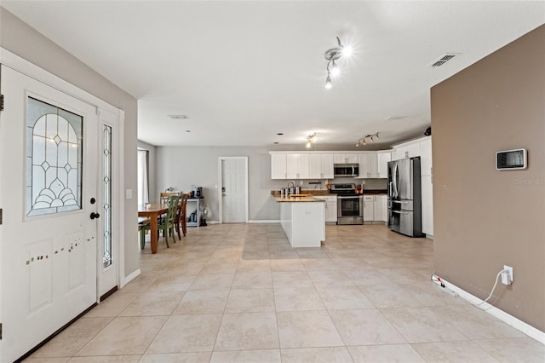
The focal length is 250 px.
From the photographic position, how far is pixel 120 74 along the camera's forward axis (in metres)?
2.62

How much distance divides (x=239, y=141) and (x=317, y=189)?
2.80 metres

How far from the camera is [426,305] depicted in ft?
7.94

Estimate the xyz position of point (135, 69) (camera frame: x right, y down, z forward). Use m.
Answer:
(-1.39, -1.14, 2.52)

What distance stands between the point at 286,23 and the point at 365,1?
21.3 inches

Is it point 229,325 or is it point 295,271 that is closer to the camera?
point 229,325

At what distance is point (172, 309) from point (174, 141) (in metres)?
5.21

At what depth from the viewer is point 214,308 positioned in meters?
2.42

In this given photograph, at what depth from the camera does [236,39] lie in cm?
200

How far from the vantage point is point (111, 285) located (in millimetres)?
2742

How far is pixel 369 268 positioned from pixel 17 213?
12.2 feet

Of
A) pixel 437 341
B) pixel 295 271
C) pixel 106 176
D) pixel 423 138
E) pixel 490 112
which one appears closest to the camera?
pixel 437 341

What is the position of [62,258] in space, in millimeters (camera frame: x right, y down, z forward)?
(-1767, 649, 2086)

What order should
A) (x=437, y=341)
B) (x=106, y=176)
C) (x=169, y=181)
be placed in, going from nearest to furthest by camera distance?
(x=437, y=341) → (x=106, y=176) → (x=169, y=181)

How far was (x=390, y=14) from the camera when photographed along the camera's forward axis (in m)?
1.72

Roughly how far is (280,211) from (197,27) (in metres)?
5.73

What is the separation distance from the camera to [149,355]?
69.0 inches

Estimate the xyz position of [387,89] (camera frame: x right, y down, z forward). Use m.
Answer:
(1.45, -1.16, 3.12)

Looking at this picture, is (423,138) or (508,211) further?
(423,138)

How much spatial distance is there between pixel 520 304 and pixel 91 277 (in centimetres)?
382

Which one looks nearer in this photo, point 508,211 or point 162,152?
point 508,211

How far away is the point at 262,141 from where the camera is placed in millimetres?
6719

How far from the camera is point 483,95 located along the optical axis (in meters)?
2.34
